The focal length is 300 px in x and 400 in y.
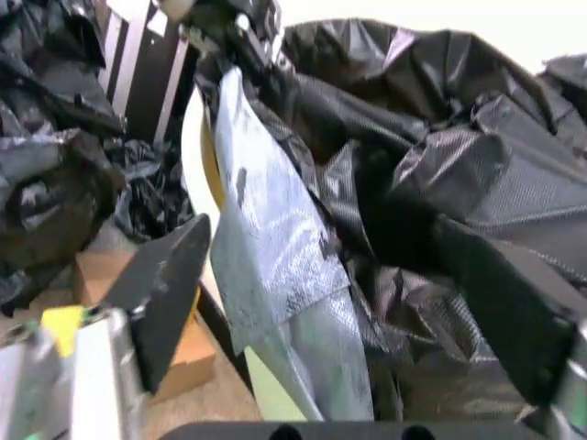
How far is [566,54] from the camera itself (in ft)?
1.19

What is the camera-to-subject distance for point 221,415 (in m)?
0.59

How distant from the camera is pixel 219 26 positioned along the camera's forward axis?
230 millimetres

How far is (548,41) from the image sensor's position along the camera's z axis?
37.4 centimetres

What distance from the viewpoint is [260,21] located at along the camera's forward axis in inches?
8.97

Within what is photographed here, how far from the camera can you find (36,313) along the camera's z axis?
527 mm

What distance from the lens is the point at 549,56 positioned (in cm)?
37.3
